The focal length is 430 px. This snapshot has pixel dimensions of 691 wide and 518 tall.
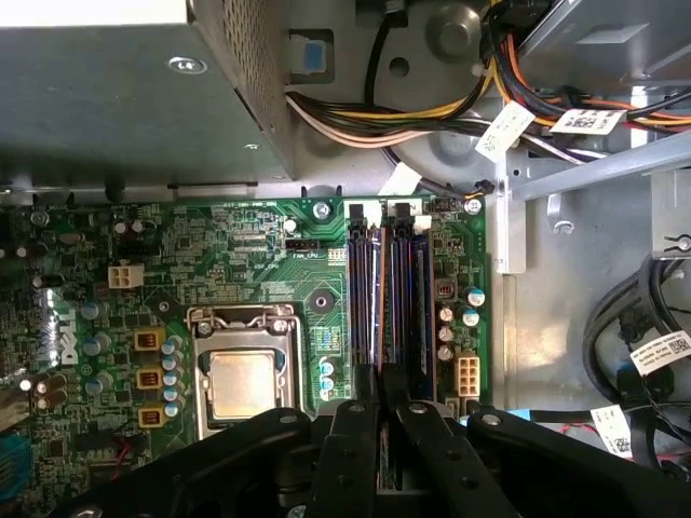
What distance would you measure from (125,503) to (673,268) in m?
0.24

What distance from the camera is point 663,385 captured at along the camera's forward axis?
0.20 m

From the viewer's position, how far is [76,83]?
0.08 meters

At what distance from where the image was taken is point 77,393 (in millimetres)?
204

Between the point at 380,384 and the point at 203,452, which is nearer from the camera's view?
the point at 203,452

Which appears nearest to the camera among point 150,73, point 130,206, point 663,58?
point 150,73

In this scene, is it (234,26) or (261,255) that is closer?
(234,26)

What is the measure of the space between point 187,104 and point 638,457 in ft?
0.72

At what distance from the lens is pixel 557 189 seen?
0.17m

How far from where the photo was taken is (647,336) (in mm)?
209

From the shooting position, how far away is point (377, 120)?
0.20 m

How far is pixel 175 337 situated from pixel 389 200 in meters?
0.12

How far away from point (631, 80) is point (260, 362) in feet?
0.70

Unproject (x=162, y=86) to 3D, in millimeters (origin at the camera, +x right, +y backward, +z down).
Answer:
(-36, -82, -35)

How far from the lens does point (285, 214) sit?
8.03 inches

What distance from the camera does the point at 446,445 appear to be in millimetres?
95

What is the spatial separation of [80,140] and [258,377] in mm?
125

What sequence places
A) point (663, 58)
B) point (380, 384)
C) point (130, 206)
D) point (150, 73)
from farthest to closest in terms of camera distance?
point (130, 206)
point (663, 58)
point (380, 384)
point (150, 73)

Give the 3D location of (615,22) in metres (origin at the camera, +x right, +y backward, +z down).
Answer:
(0.088, -0.137, -0.079)

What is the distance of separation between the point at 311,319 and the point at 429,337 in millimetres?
57

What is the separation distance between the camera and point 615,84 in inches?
7.66

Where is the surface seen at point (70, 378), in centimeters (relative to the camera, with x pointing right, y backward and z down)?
(-13.3, -20.4, 5.5)
